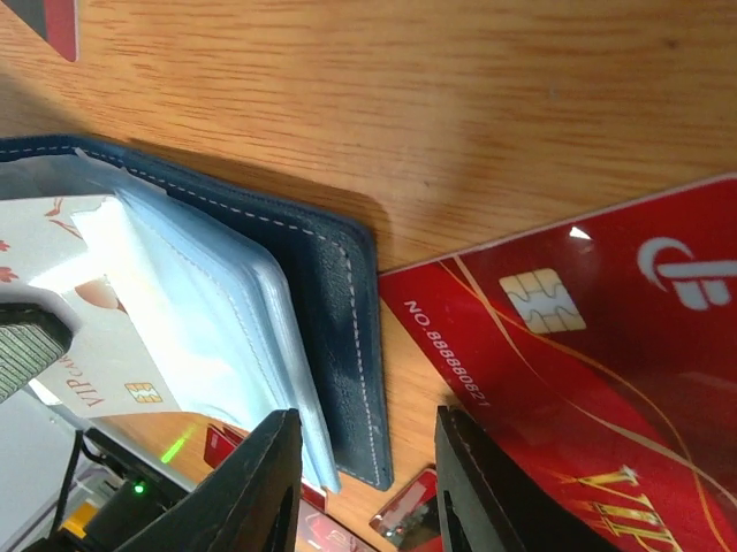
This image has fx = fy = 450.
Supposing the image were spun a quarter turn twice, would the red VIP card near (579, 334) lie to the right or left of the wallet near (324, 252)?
left
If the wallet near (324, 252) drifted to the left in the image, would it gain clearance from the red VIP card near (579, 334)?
yes
